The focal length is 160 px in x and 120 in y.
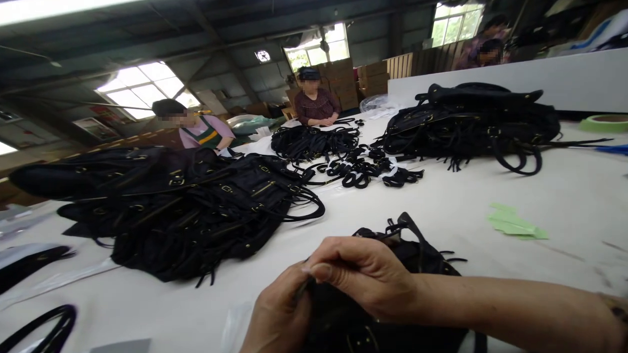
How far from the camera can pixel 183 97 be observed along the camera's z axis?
639.2 cm

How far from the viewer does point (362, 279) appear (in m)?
0.130

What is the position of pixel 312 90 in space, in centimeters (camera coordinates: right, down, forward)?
(-0.5, -105.3, 146.1)

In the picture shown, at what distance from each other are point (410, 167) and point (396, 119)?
0.353 meters

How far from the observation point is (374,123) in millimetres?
1236

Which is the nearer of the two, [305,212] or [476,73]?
[305,212]

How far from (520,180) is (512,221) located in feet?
0.706

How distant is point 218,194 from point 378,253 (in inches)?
20.23

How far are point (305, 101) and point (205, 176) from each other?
1.399 meters

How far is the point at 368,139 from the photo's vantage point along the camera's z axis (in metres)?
0.990

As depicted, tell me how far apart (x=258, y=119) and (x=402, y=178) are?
5640 millimetres

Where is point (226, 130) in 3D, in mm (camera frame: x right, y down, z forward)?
(-792, -557, 1517)

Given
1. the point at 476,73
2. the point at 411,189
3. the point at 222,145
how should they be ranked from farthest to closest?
the point at 222,145, the point at 476,73, the point at 411,189

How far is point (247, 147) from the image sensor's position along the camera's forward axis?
148.2cm

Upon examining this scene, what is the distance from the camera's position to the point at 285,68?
549.3cm

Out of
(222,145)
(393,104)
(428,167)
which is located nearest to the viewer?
(428,167)

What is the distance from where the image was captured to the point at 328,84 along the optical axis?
3.782m

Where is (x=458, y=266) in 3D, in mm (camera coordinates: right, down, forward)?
(305, 249, 301)

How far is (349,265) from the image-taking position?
0.465ft

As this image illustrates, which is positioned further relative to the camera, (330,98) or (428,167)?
(330,98)

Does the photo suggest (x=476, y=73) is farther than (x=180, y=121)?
No

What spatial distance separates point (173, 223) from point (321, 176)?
539 millimetres

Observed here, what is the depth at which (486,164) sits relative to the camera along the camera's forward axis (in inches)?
20.42
